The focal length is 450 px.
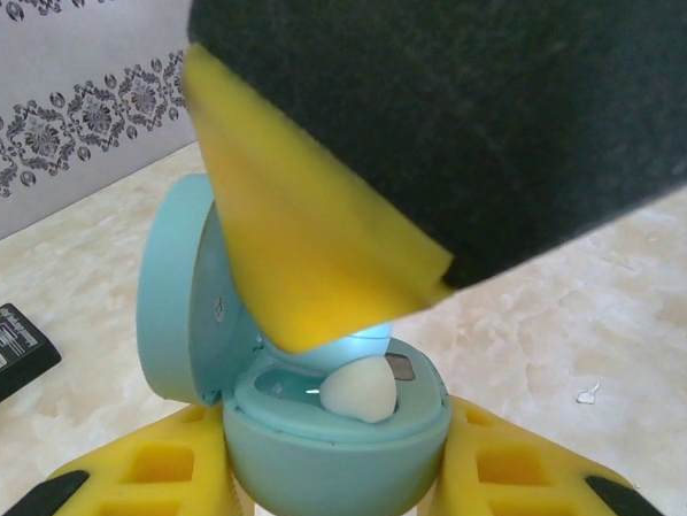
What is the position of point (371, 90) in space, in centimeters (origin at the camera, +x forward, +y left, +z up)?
(3.4, -0.2, 1.3)

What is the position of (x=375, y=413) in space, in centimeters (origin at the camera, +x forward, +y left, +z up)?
(6.5, -0.4, -2.2)

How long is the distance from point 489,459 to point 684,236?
1.067 ft

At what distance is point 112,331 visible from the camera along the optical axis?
298 mm

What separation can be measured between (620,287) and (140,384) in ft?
0.967

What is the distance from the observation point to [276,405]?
2.65 inches

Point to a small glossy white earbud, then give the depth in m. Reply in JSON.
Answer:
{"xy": [361, 389], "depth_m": 0.067}

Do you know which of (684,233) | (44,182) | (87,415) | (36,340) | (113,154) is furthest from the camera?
(113,154)

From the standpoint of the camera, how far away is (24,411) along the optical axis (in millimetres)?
251

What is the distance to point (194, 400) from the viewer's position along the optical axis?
0.068 meters

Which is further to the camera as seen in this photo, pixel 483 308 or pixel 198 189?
pixel 483 308

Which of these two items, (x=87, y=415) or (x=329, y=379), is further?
(x=87, y=415)

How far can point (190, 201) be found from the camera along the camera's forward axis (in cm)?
6.7

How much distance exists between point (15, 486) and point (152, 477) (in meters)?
0.212

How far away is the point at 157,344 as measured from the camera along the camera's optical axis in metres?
0.061

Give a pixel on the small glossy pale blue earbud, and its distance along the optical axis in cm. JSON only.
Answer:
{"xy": [345, 352], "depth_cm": 7.3}

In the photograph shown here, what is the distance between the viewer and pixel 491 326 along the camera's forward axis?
0.874 feet

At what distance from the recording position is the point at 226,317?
0.247 ft

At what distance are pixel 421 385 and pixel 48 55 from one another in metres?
0.492
